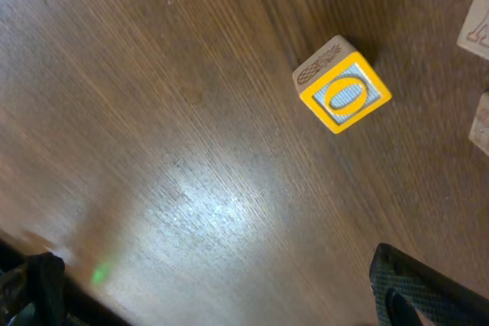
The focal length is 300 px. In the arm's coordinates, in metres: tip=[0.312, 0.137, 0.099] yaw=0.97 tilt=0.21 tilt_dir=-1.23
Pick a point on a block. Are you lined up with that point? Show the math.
Block: at (340, 89)
Where the gripper would land: (228, 117)
Error right in the image ≈ 0.052 m
Error up in the image ≈ 0.034 m
Image right, in the arm's axes = (cos(yaw), sin(yaw)) = (cos(0.97), sin(0.97)) = (0.565, 0.825)
Image up, in the arm's axes = (-sin(yaw), cos(yaw)) = (-0.825, 0.565)
Move = error right * image right + error up * image up = 0.052 * (0.565, 0.825) + 0.034 * (-0.825, 0.565) = (0.001, 0.062) m
Goal = tip + move = (0.312, 0.137) + (0.001, 0.062) = (0.313, 0.199) m
Length of the move = sqrt(0.001^2 + 0.062^2) = 0.062 m
Lined up (within 0.02 m)? 0.062 >= 0.02, so no
